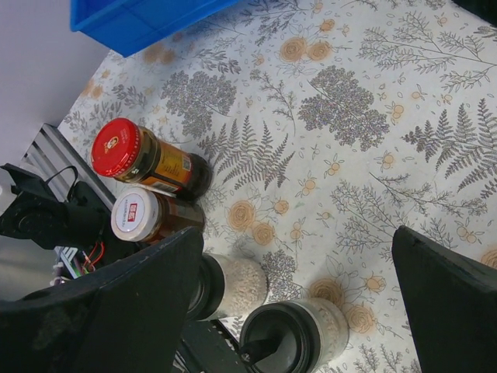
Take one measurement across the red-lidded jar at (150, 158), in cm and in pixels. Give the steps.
Physical span ≈ 14.3 cm
Edge pixels: (94, 141), (211, 177)
Apparent span = √((211 - 94)² + (177 - 141)²) = 122 px
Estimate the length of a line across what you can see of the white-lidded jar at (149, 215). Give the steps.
Physical span ≈ 10.7 cm
Edge pixels: (112, 212), (204, 220)
Apparent span = √((204 - 112)² + (220 - 212)²) = 92 px
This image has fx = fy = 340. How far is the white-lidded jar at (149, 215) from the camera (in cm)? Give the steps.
Depth = focal length × physical span / apparent span = 340 × 10.7 / 92 = 39.5 cm
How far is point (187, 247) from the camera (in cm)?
13.1
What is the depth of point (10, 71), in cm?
58.3
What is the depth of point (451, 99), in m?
0.358
